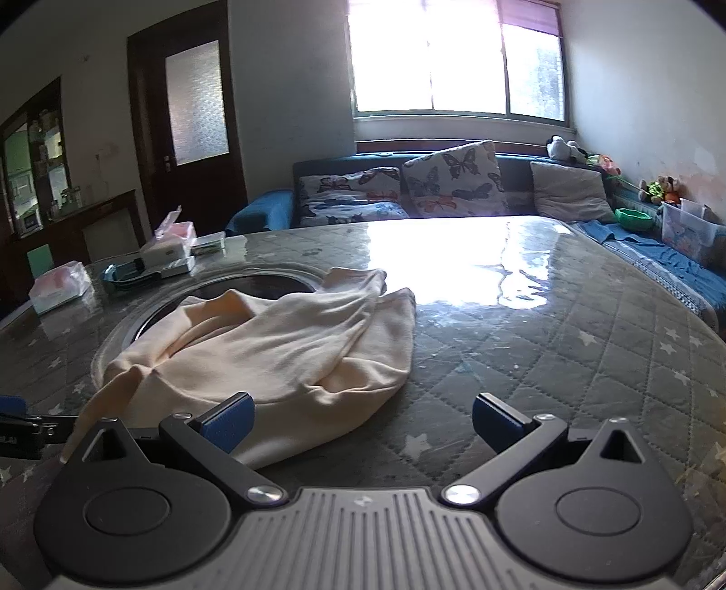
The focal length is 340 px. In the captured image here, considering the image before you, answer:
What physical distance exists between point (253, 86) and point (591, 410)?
2403 mm

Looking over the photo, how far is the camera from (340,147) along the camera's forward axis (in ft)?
6.630

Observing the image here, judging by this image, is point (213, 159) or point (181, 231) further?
point (213, 159)

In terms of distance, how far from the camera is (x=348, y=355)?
0.278 metres

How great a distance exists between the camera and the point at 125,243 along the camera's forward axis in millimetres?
2154

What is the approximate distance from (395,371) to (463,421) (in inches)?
2.41

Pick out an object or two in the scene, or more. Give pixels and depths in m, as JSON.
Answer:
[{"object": "crumpled cream garment", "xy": [272, 359], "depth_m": 0.258}]

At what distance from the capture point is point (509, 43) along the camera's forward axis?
6.923 feet

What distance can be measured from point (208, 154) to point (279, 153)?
2.461ft

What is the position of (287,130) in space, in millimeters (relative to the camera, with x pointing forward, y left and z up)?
(1944, 498, 1216)

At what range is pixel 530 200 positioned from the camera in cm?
197.1

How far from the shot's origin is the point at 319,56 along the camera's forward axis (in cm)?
171.7

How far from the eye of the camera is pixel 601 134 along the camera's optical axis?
6.617ft

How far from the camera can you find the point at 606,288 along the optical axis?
1.163 ft

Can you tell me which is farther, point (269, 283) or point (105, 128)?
point (105, 128)

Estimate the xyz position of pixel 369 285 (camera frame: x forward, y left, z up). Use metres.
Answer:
(0.374, -0.006, 0.033)

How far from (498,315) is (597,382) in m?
0.127

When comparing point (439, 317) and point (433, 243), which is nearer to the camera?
point (439, 317)
